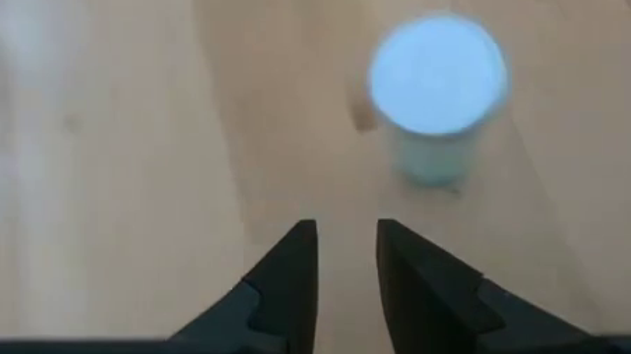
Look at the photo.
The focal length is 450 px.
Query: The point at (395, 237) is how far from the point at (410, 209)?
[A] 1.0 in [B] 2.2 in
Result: [B] 2.2 in
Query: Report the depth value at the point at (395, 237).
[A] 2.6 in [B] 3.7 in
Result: [B] 3.7 in
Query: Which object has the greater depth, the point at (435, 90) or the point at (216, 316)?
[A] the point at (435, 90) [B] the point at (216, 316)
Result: [A] the point at (435, 90)
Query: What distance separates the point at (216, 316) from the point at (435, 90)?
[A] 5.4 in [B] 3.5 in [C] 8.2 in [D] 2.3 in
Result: [D] 2.3 in
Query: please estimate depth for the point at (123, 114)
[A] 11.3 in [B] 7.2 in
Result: [B] 7.2 in
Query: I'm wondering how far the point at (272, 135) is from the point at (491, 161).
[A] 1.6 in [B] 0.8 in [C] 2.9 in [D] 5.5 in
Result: [C] 2.9 in
